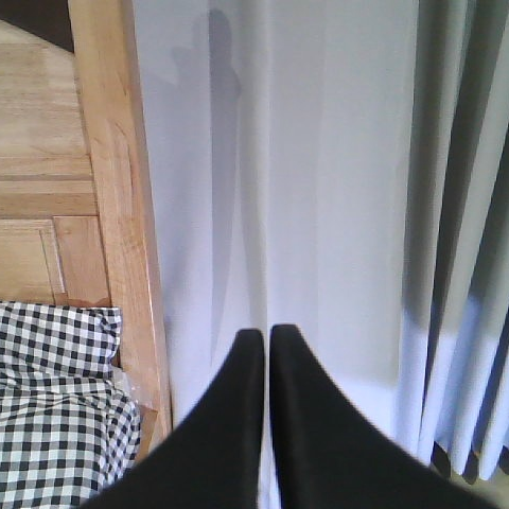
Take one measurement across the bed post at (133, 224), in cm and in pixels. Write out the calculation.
Physical size ≈ 7.3 cm
Edges: (101, 228), (153, 223)
Size in pixels = √((153 − 101)² + (228 − 223)²) = 52 px
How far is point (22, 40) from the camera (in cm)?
64.4
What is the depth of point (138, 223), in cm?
72.5
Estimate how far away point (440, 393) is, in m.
1.093
